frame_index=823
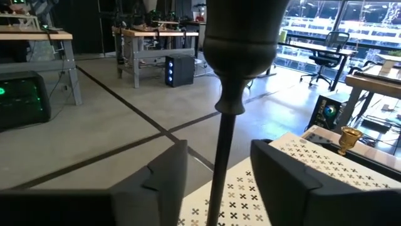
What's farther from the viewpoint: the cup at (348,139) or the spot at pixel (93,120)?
The spot at pixel (93,120) is the more distant one.
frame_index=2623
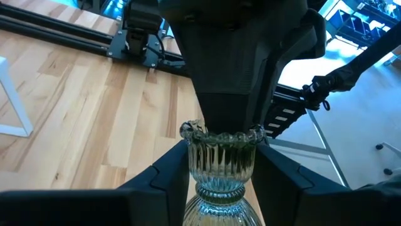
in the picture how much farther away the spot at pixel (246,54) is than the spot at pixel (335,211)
The spot at pixel (246,54) is 0.047 m farther back.
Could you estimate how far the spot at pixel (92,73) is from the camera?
Depth: 0.489 m.
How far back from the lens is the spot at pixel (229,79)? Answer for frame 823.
Close to 0.085 m.
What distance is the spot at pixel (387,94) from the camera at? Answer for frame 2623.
Roughly 3.785 m.
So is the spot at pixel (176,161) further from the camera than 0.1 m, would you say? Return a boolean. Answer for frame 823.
false
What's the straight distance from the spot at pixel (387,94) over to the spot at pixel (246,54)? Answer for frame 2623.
It's about 5.092 m.
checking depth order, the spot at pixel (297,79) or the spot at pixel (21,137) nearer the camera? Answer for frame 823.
The spot at pixel (21,137) is closest.
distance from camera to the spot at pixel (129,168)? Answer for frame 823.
1.655 m, roughly.
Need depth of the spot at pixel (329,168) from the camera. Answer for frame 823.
0.258 m from the camera.
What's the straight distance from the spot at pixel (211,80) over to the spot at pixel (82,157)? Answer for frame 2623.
Approximately 0.353 m.
